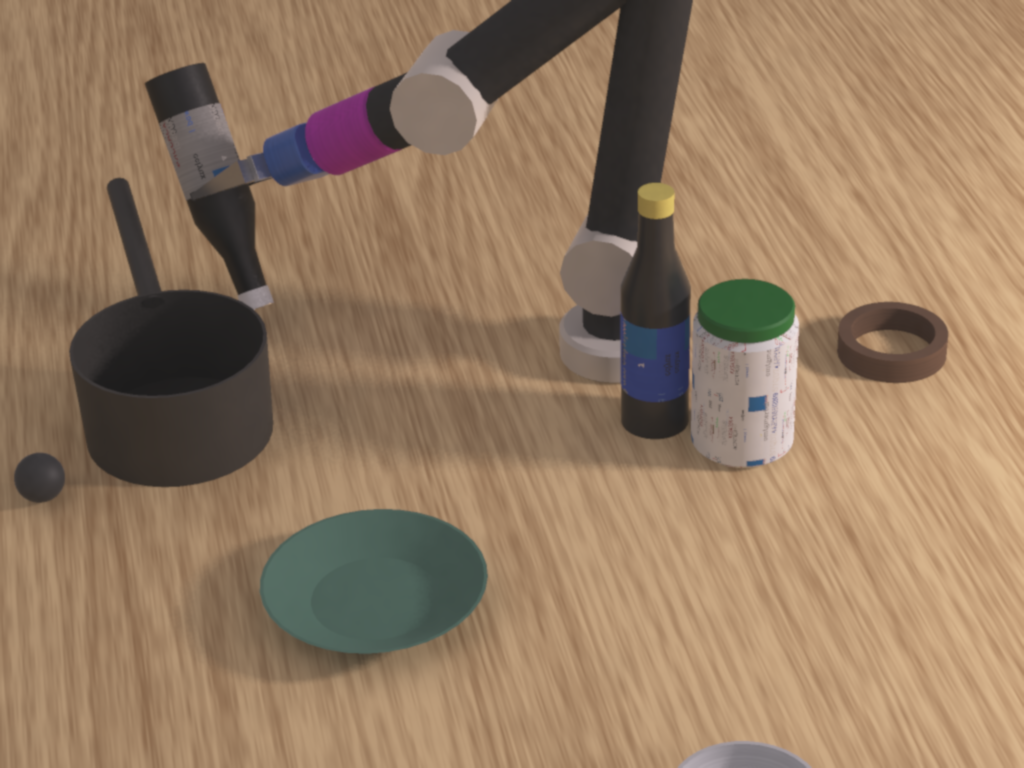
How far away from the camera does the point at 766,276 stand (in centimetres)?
228.2

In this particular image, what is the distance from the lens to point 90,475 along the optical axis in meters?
2.046

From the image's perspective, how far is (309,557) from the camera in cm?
192.2

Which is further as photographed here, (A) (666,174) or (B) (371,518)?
(A) (666,174)

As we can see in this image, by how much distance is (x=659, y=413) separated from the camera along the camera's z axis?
2050 millimetres

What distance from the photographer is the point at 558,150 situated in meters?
2.501

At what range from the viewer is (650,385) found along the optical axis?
2034 millimetres

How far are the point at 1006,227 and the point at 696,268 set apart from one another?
12.48 inches

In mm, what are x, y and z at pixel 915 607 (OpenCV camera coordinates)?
(318, 176, 1868)

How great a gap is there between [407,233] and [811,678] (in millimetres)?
755

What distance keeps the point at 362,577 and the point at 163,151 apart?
0.775 m

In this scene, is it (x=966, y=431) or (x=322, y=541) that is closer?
(x=322, y=541)

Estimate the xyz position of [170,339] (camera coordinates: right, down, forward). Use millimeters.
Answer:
(-308, -40, 2136)

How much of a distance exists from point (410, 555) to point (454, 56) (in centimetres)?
42.4

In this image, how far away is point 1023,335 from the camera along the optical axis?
218.4 centimetres

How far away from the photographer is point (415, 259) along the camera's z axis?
7.633 feet

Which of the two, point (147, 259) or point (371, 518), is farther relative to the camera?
point (147, 259)
